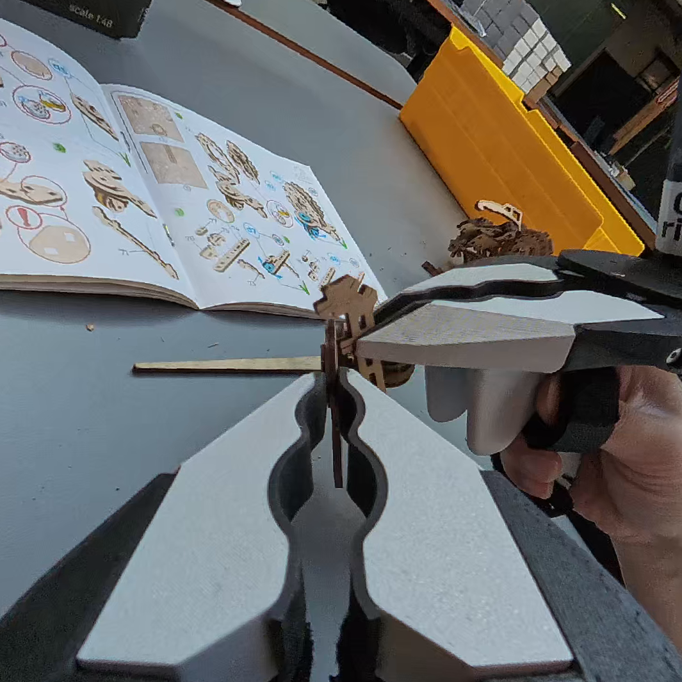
**What's the distance to the spot at (9, 357) from the camera position? Tell me briefly.**
About 156 mm from the camera.

**Guess how far the spot at (380, 543) is from the lens. Tell me briefly.**
Roughly 77 mm from the viewpoint.

**Which has the larger depth value, the spot at (273, 255) or the spot at (668, 187)? Tell me briefly.**
The spot at (273, 255) lies farther out.

**Tell me the distance from the viewpoint to the spot at (367, 310). Tell me briefly.**
The depth is 155 mm.

**Depth estimate for the spot at (415, 657), please. Tell me briefly.**
It's 62 mm away.

**distance from camera to the spot at (98, 537)? Tell me briefly.**
I'd estimate 78 mm.

**Between the spot at (668, 187) and the spot at (9, 357), how far is it? Tell me briefly.**
About 254 mm, straight-line.

